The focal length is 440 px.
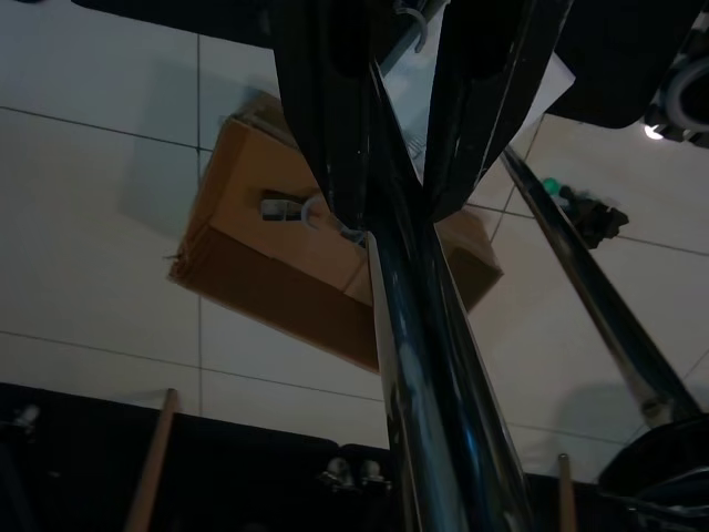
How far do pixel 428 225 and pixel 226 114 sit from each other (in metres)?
0.644

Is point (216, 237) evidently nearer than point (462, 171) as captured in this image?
No

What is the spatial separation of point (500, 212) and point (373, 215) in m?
0.679

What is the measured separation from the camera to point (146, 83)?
0.644 meters

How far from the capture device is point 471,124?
73 mm

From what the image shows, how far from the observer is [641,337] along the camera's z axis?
16.3cm

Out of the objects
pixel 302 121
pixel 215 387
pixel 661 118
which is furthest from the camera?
pixel 215 387

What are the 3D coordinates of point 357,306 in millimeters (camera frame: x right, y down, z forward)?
(3, 62, 801)

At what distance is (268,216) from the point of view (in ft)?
2.266

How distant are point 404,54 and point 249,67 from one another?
0.723 feet

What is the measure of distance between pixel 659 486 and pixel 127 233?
83.3 centimetres

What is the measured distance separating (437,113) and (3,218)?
953 mm

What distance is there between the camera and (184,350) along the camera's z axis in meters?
0.925

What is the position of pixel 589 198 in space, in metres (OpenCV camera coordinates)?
(0.379, -0.118, 0.704)

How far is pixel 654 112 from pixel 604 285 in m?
0.581

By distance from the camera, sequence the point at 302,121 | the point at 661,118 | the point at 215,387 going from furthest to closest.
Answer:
1. the point at 215,387
2. the point at 661,118
3. the point at 302,121

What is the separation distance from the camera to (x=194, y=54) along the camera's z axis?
2.030 ft

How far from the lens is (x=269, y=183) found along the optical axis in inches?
27.27

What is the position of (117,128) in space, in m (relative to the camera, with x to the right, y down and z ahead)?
(-0.373, -0.226, 0.682)

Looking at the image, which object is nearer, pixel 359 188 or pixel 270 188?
pixel 359 188

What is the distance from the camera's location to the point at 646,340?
0.530 ft

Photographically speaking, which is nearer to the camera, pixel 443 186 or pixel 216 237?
pixel 443 186

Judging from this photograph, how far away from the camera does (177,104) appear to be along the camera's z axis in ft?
2.155
